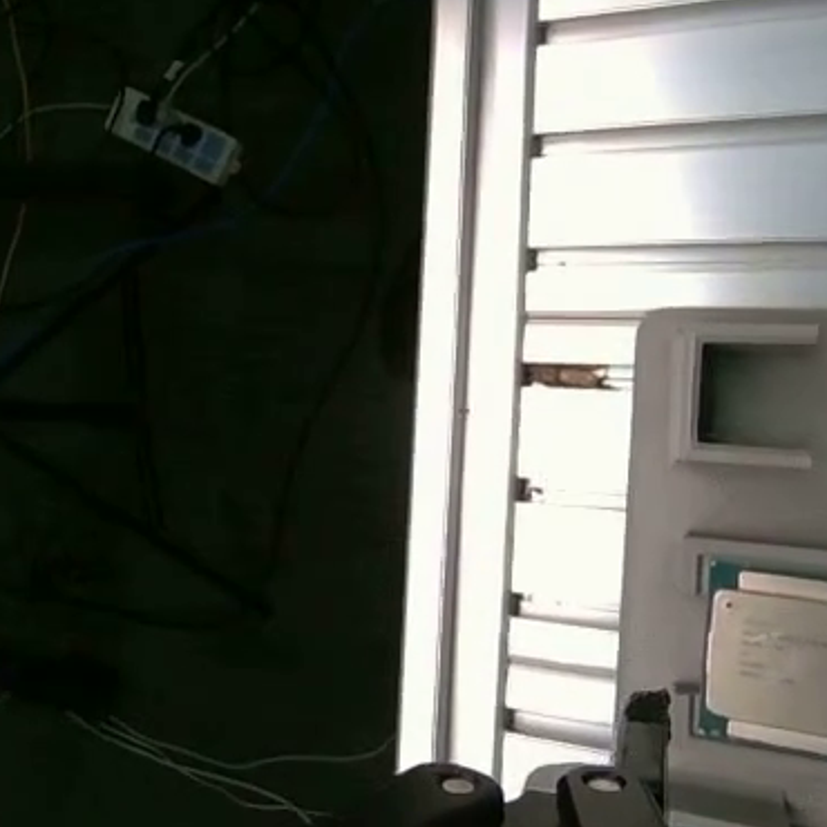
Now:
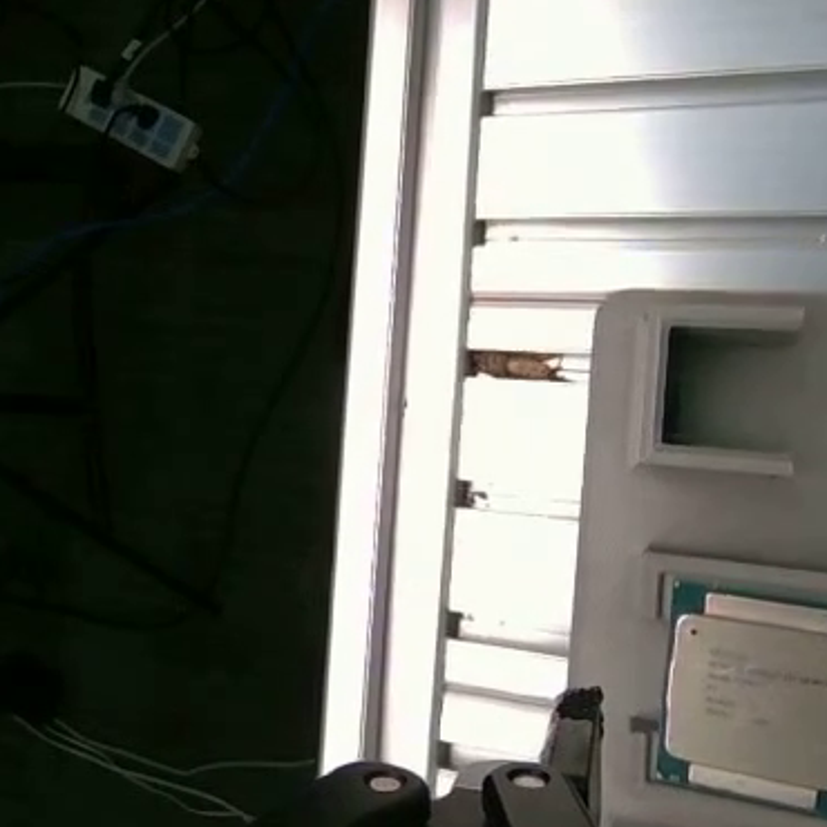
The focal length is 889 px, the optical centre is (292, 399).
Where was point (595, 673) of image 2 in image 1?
[644, 645]
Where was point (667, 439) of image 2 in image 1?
[702, 438]
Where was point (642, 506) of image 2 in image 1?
[682, 497]
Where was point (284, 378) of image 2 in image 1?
[329, 384]
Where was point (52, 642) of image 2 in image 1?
[107, 642]
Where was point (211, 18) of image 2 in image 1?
[251, 38]
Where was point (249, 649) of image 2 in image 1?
[298, 647]
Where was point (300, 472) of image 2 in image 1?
[346, 475]
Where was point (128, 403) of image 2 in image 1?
[177, 411]
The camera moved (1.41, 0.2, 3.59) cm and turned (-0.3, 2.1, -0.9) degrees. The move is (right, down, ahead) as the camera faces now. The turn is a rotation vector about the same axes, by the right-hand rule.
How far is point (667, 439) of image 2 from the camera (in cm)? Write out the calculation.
Match in image 1: (702, 438)
Lens distortion: small
With the camera's turn undone = (702, 438) rotated by (0.3, -2.1, 0.9) degrees = (662, 439)
Shift in x = 662 − 667 = -5 px, too small to triangulate
Depth ≈ 22.6 cm
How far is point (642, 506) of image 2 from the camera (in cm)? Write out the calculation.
Match in image 1: (682, 497)
Lens distortion: small
With the camera's turn undone = (682, 497) rotated by (0.3, -2.1, 0.9) degrees = (642, 497)
Shift in y = 497 − 506 = -9 px, too small to triangulate
Depth ≈ 23.2 cm
